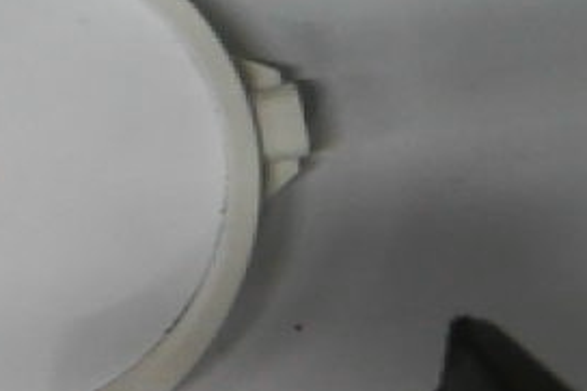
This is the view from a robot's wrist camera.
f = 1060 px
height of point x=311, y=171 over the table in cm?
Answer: 0.0 cm
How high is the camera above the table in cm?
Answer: 25.6 cm
